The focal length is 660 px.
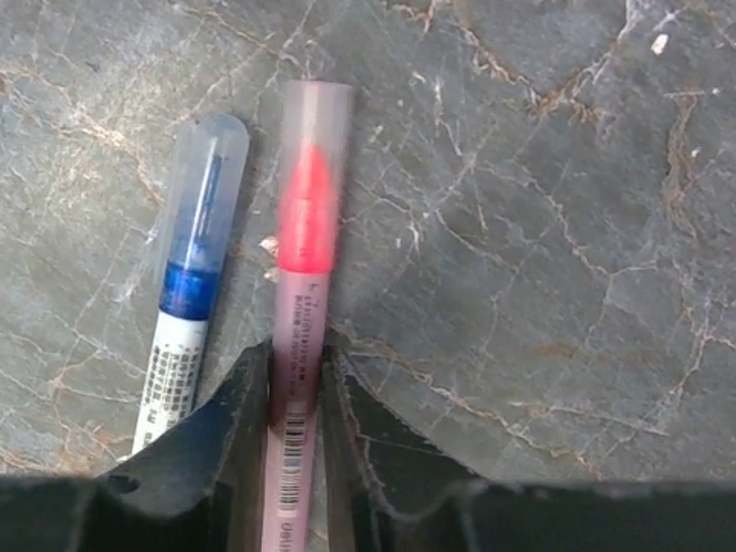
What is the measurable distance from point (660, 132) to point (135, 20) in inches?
4.41

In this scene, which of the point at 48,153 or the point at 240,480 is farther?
the point at 48,153

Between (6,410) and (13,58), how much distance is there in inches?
3.29

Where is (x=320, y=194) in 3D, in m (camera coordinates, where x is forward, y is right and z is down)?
(0.137, -0.010, -0.017)

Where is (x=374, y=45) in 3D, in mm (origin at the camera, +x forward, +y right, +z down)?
(138, 1, -48)

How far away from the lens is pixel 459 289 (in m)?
0.149

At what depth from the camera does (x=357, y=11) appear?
136 millimetres

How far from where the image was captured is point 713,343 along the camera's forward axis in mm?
153

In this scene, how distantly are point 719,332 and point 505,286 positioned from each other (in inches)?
1.88

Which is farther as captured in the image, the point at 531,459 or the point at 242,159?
the point at 531,459

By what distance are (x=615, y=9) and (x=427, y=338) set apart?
0.078 metres

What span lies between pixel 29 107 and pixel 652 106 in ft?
0.434

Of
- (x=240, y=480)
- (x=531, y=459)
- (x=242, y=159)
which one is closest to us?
(x=240, y=480)

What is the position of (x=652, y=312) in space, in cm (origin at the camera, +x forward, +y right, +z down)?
(15.1, 6.2, 0.8)

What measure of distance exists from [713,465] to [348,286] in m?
0.094

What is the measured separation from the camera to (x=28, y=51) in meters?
0.137

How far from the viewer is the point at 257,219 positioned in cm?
14.5

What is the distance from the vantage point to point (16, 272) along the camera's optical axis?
147mm

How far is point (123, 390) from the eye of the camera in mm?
154

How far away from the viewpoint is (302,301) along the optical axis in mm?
141

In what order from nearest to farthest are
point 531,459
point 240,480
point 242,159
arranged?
1. point 240,480
2. point 242,159
3. point 531,459

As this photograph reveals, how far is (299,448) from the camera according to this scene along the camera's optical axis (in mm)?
150
